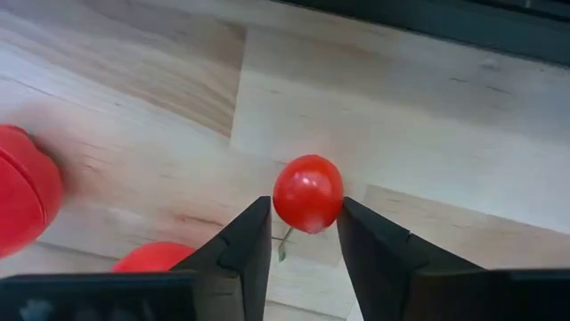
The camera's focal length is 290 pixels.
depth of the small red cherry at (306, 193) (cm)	9.9
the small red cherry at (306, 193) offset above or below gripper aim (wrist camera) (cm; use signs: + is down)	-1.0
